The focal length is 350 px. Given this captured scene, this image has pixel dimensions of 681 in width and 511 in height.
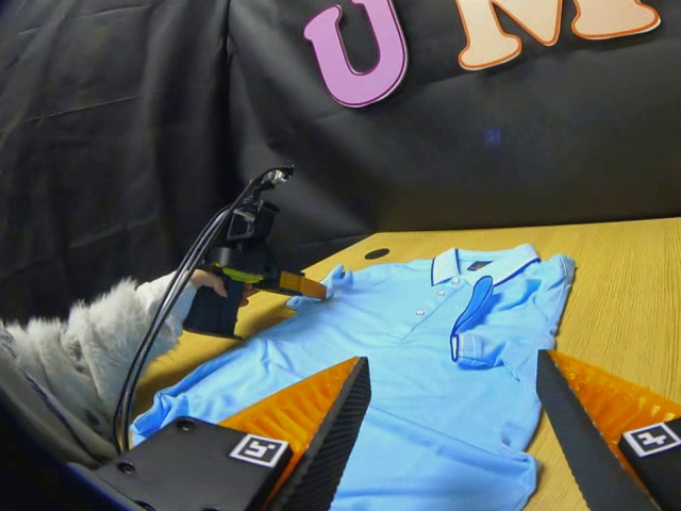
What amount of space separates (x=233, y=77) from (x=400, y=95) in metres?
0.654

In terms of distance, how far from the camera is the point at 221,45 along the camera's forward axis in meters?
0.886

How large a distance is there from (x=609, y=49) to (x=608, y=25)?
0.051 metres

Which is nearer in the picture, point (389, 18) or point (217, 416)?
point (217, 416)

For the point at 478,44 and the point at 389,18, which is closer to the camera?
the point at 478,44

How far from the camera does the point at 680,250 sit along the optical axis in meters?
0.274

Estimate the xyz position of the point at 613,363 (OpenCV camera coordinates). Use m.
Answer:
(0.208, 0.112, 0.199)

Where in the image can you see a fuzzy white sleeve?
[88, 343]

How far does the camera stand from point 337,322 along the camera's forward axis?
1.549 ft

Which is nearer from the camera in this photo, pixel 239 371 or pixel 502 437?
pixel 502 437

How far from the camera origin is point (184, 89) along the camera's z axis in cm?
85.2

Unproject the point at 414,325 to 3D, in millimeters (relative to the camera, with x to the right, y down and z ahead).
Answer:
(83, 95, 392)

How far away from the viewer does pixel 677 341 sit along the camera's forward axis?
17.3 centimetres

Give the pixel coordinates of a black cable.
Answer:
[168, 301]

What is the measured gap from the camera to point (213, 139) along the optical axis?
967 mm

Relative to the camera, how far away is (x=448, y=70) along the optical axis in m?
0.519

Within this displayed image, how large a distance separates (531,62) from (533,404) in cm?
55.9

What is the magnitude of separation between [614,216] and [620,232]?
0.064 meters

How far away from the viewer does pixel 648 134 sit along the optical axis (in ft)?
1.079
